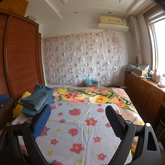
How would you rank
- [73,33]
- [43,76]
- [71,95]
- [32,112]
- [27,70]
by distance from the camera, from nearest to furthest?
1. [32,112]
2. [27,70]
3. [71,95]
4. [73,33]
5. [43,76]

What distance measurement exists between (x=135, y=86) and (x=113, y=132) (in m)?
1.654

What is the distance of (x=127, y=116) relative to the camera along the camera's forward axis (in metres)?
0.707

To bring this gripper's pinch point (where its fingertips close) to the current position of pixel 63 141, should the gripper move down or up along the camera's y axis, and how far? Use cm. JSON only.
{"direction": "down", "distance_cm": 22.4}

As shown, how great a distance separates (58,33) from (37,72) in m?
1.449

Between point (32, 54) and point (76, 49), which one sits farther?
point (76, 49)

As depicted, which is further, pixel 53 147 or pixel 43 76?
pixel 43 76

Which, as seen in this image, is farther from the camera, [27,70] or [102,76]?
[102,76]

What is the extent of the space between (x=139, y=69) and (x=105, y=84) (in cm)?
104.7

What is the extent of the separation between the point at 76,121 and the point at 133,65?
7.205 feet

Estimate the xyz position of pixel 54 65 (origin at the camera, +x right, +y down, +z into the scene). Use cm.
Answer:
(-82.4, -51.5, 219.9)

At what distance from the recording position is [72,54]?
2.071 metres

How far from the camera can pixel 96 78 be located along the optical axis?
222.9 cm

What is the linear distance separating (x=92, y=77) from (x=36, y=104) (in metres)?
1.945

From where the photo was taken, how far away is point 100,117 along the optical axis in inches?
16.58

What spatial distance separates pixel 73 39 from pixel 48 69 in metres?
1.171

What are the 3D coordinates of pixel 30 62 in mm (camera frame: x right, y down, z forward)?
(-844, -334, 1053)

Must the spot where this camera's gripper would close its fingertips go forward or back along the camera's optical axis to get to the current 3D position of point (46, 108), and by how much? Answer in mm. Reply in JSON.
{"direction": "back", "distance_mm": 35}

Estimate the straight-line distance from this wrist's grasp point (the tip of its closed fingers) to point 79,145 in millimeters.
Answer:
259

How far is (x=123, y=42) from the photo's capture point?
6.009ft

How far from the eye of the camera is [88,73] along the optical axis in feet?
7.278

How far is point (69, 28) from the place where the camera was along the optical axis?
1871 millimetres

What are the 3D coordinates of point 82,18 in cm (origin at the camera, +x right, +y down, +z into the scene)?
(3.5, -189.7, 174.1)

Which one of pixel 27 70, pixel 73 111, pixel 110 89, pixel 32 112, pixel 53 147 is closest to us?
pixel 53 147

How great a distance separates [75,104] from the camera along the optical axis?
0.571 metres

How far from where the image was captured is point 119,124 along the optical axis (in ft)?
0.234

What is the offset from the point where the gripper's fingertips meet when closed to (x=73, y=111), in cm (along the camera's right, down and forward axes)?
(-5.5, 15.5, 36.3)
